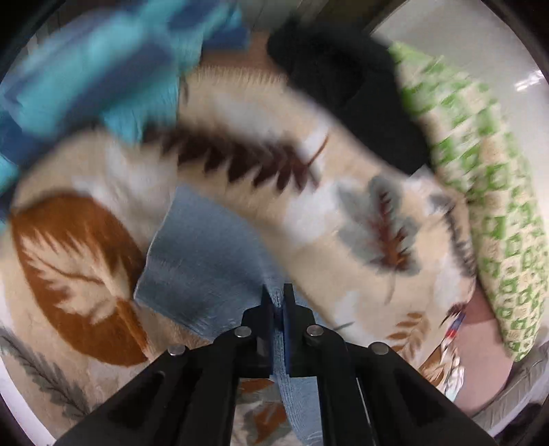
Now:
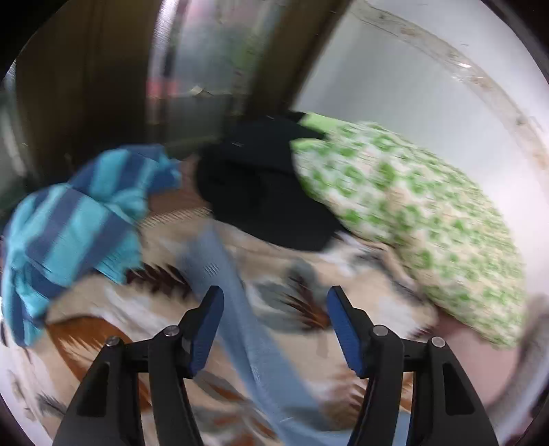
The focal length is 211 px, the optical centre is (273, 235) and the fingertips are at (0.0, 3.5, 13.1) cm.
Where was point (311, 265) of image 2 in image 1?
[397, 187]
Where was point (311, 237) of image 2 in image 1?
[404, 154]
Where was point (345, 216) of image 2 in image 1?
[440, 147]
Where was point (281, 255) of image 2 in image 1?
[371, 161]
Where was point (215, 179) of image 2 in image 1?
[294, 56]
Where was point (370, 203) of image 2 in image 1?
[468, 143]
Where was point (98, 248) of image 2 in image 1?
[115, 82]
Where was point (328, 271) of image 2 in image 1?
[411, 202]
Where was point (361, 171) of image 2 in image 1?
[468, 106]
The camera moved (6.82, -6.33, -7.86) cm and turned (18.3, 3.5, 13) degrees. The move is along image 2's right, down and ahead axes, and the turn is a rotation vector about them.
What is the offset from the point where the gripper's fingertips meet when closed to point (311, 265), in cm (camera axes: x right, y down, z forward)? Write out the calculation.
In image 1: (397, 187)
Lens distortion: too large to triangulate
Depth ≈ 31.6 cm
Right of the camera = (x − centre x) × depth ÷ focal length = (311 − 273) × 31.6 ÷ 211 = 5.7 cm
Down from the camera = (y − centre y) × depth ÷ focal length = (265 − 235) × 31.6 ÷ 211 = 4.5 cm
From the fingertips = (right, down, depth) − fingertips = (5.7, 4.5, 31.6) − (0.0, 3.5, 13.1) = (5.7, 1.0, 18.5) cm
If I closed now, would that point be between the fingertips? no
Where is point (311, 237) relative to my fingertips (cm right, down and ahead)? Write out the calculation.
In image 1: (404, 154)
Lens distortion: too large to triangulate
Depth ≈ 32.0 cm
Right of the camera = (x − centre x) × depth ÷ focal length = (311 − 273) × 32.0 ÷ 211 = 5.8 cm
Down from the camera = (y − centre y) × depth ÷ focal length = (237 − 235) × 32.0 ÷ 211 = 0.3 cm
From the fingertips = (right, down, depth) − fingertips = (5.8, 0.3, 32.0) − (0.0, 3.5, 13.1) = (5.8, -3.2, 18.9) cm
If I closed now, would that point be between the fingertips? no
